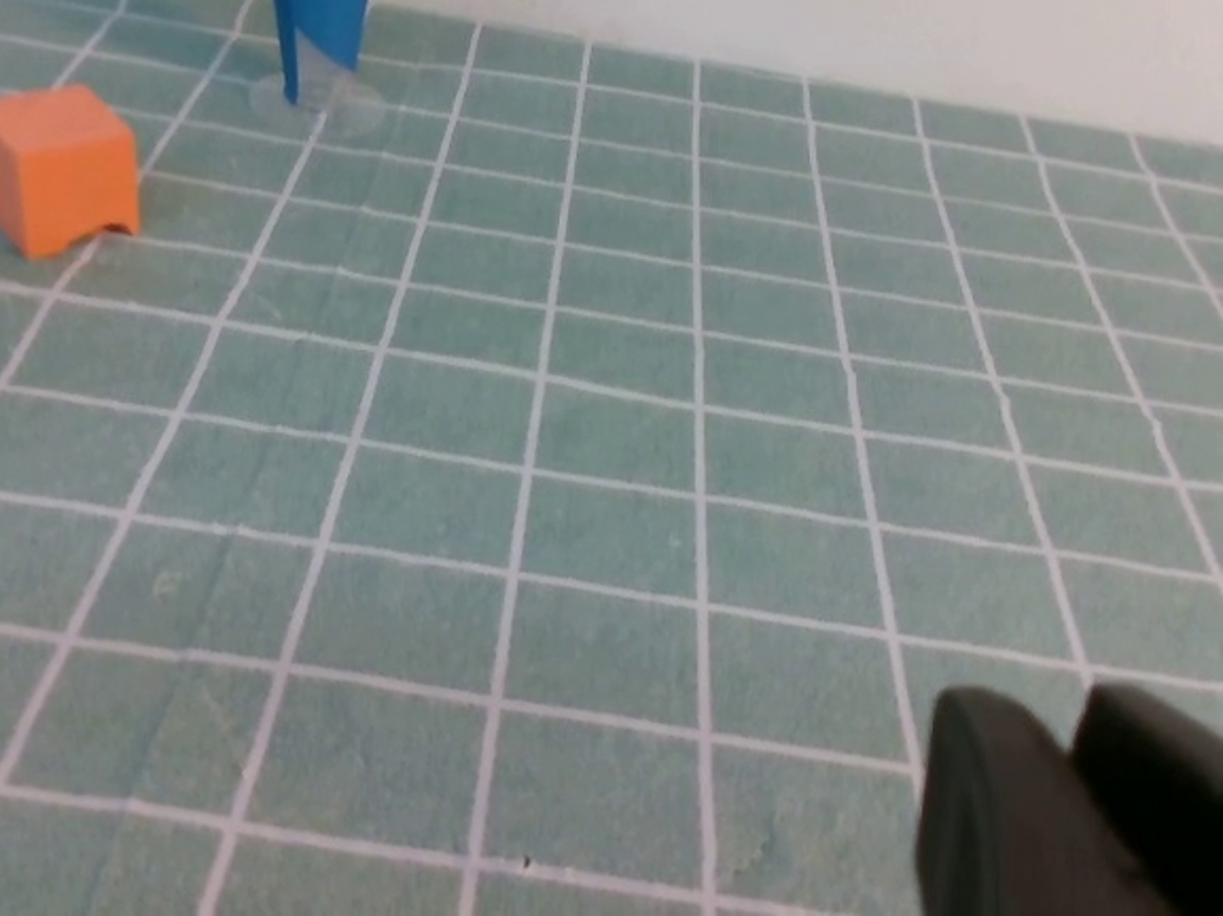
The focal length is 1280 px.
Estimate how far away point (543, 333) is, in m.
0.34
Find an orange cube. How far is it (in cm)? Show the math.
Location: (51, 147)
Edge pixels: (46, 92), (69, 245)
Size in pixels = √((69 - 46)² + (245 - 92)²) = 155 px
Actual size ≈ 4.1 cm
Distance = focal length × actual size / size in pixels = 1280 × 4.1 / 155 = 33.9 cm
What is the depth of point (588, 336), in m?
0.35
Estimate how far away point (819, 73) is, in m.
0.48
